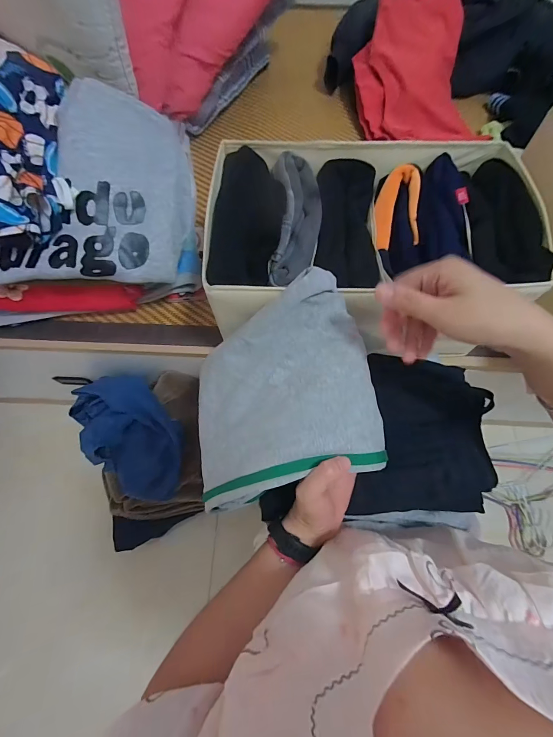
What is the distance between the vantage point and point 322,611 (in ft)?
0.762

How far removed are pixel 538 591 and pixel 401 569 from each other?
90mm

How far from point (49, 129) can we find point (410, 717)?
2.161 feet

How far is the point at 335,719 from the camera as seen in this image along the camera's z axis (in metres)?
0.174

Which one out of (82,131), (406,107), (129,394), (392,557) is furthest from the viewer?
(406,107)

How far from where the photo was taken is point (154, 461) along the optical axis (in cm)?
58.2

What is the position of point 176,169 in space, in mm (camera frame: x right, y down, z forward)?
(-139, -277, 456)

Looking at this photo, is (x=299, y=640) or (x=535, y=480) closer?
(x=299, y=640)

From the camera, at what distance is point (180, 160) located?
18.34 inches

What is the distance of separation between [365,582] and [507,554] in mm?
143

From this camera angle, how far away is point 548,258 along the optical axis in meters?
0.375

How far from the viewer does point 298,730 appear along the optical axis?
0.173 metres

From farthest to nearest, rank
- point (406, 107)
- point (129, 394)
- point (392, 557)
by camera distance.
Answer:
point (406, 107), point (129, 394), point (392, 557)

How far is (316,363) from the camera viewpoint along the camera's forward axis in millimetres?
342

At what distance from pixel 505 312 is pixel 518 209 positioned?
0.314 meters

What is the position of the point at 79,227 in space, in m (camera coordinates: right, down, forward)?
(-0.257, -0.183, 0.429)

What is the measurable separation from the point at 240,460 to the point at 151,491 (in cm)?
33.3

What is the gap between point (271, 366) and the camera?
0.362 m

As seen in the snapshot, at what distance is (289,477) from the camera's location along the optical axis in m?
0.293

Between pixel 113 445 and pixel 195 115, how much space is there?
0.695 m

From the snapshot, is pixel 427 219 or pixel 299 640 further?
pixel 427 219

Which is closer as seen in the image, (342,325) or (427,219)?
(342,325)

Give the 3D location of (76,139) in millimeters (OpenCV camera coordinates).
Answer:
(-256, -293, 421)
